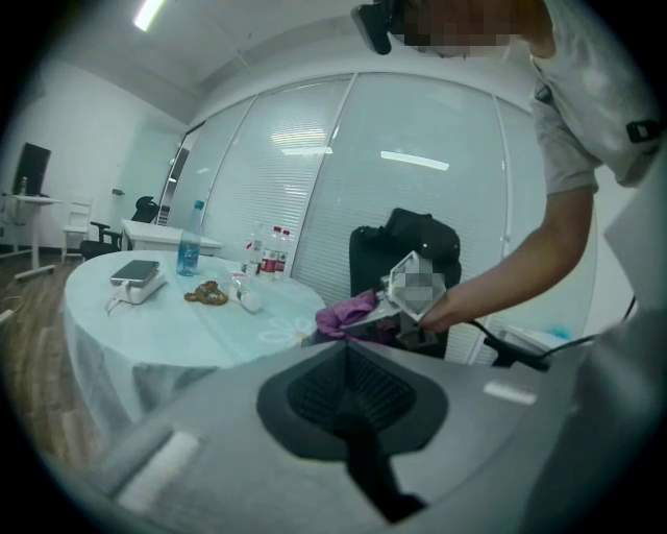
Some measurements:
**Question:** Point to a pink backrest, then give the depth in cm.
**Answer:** no pink backrest in view

**Question:** Give a pixel on any cloth, and its distance along the optical axis in cm.
**Answer:** <348, 314>, 27 cm

**Question:** How far from the camera would you say the chair backrest at <422, 232> is, in cm? Round it. Just the number.
**Answer:** 57

